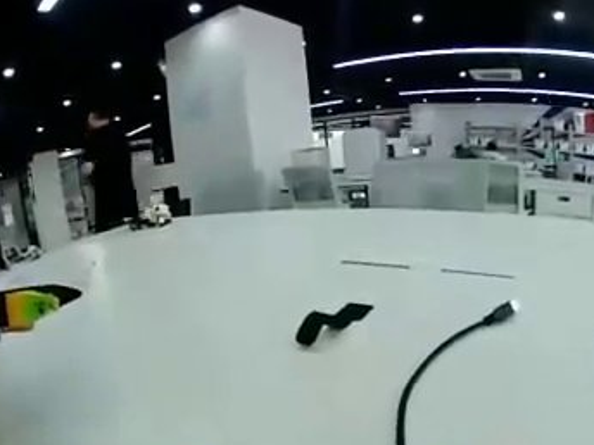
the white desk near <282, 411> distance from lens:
0.25 m
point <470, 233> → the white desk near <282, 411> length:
0.67 m
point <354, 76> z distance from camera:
5.96 m
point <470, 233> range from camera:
0.77 m
